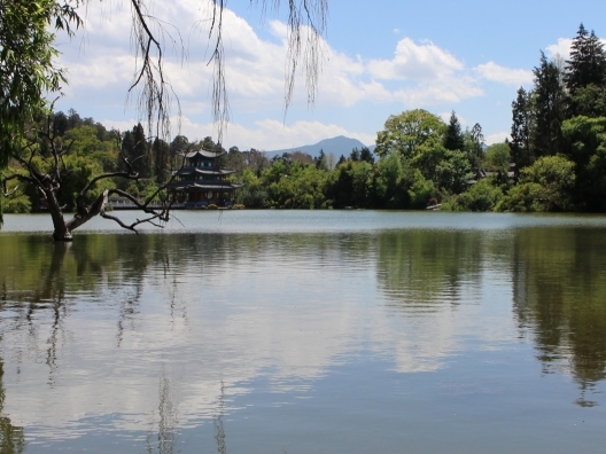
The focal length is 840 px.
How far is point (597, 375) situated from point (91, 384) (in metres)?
5.15

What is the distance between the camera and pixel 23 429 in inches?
279

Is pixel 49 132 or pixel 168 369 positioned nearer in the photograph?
pixel 168 369

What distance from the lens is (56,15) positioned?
21.9 feet

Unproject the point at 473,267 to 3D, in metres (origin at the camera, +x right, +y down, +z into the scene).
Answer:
(4.33, 1.03, 20.90)

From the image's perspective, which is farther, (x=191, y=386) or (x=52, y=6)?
(x=191, y=386)

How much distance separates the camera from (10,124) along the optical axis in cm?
916

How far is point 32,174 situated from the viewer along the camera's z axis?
27099 millimetres

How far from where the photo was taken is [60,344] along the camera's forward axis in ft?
35.8

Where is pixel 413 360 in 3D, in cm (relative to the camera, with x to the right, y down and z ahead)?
(127, 152, 949)

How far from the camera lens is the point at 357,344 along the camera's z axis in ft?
34.8

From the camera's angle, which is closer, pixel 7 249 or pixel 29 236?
pixel 7 249

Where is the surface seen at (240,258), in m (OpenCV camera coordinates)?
(-1.79, 0.91, 24.73)

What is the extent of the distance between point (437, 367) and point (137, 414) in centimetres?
333

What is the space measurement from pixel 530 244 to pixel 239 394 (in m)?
22.9

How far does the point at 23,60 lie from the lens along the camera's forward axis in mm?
5866

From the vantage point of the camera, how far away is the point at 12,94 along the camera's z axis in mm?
6327

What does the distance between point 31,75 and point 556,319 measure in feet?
29.0

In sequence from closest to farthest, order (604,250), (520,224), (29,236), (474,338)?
1. (474,338)
2. (604,250)
3. (29,236)
4. (520,224)

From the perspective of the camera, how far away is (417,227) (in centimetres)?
4684

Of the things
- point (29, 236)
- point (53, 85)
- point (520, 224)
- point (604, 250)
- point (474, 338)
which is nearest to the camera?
point (53, 85)

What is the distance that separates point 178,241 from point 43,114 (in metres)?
25.7

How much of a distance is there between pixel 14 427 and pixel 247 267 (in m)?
14.6
